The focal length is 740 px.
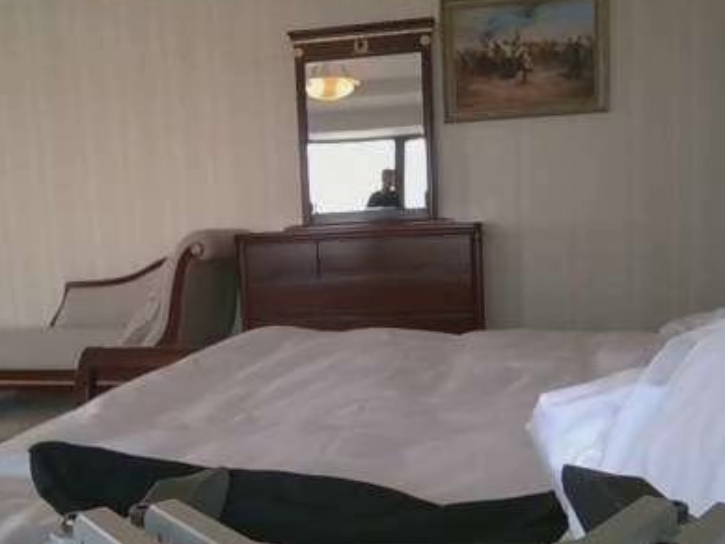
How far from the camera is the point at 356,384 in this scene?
1.241 meters

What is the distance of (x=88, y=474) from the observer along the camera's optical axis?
64.1 centimetres

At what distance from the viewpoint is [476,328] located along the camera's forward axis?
3.336 metres

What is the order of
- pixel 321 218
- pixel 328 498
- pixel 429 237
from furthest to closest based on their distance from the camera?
pixel 321 218 > pixel 429 237 > pixel 328 498

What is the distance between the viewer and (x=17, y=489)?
0.852m

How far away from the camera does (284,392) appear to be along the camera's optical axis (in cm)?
124.1

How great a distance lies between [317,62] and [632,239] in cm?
181.7

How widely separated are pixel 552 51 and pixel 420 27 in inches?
25.89

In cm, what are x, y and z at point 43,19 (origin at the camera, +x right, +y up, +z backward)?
(-176.6, 139.6, -412.1)

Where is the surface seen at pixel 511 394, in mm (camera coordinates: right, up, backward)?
(235, -194, -1156)

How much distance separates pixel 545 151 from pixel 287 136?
132.6 centimetres

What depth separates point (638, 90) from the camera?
11.816 feet

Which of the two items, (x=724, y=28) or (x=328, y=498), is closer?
(x=328, y=498)

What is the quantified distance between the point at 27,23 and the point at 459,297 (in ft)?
9.403

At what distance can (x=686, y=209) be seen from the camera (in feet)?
11.804

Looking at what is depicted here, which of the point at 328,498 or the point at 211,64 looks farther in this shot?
the point at 211,64

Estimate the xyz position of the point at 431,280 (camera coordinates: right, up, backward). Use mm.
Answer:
(312, -42, -3356)

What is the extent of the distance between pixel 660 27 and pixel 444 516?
3.540 m

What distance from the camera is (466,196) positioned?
3785 mm

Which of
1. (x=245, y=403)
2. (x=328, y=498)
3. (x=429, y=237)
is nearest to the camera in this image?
(x=328, y=498)

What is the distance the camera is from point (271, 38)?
3.905 metres

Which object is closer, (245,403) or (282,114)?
(245,403)

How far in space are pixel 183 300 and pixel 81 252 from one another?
118.9cm
